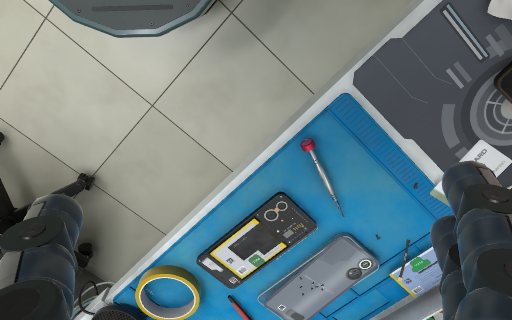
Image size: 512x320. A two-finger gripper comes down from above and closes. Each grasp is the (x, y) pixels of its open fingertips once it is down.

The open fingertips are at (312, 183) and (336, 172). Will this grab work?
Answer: Yes

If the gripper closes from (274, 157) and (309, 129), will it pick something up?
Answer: No

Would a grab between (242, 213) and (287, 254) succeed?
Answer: Yes

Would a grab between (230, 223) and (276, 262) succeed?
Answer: Yes

